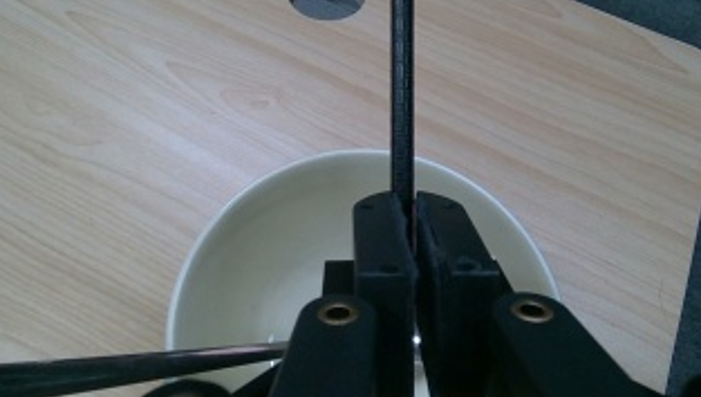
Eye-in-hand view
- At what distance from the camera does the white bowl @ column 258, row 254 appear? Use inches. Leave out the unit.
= 7.0
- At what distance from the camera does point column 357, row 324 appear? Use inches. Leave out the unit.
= 2.6
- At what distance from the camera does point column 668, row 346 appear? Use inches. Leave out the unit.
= 8.5
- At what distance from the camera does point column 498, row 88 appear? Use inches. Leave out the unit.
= 11.2
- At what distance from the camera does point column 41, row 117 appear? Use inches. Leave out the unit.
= 10.2
